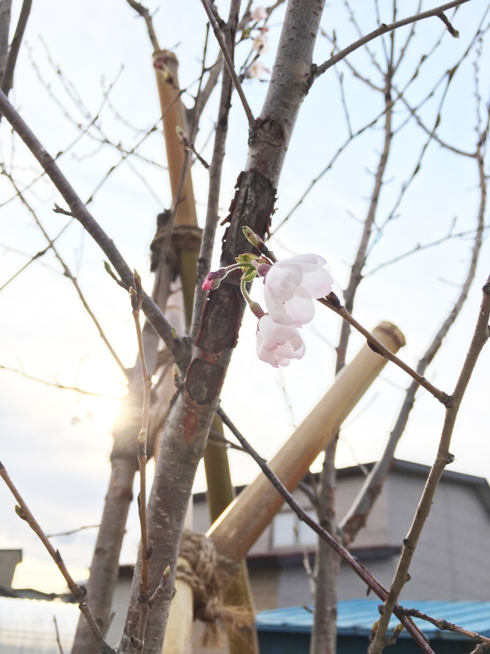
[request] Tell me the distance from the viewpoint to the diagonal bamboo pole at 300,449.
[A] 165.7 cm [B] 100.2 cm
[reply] B
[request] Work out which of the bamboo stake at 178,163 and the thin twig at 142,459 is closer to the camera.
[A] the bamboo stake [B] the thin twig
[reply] B
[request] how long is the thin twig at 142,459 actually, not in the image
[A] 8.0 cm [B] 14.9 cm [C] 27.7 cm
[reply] C
